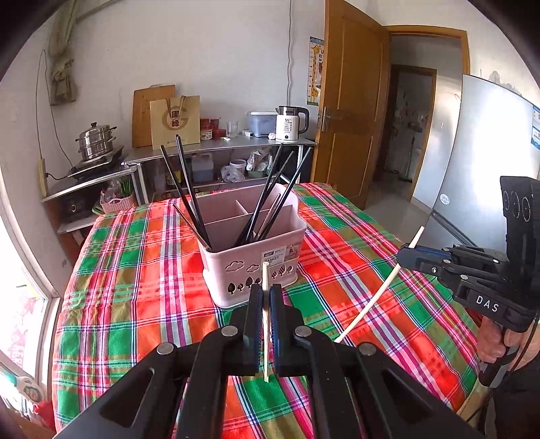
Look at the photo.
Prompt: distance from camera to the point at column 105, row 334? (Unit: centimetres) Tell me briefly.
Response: Looking through the camera, the point at column 105, row 334 is about 22.0 centimetres away.

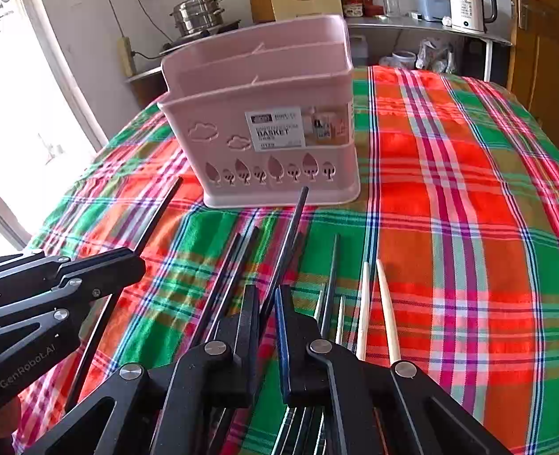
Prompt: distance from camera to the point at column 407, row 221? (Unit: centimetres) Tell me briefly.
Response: Looking through the camera, the point at column 407, row 221 is about 19.6 centimetres away.

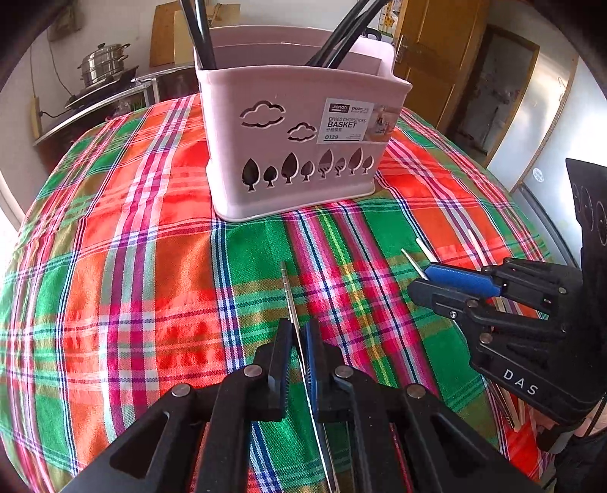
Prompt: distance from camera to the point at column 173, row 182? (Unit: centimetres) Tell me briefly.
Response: Looking through the camera, the point at column 173, row 182 is about 18.1 centimetres away.

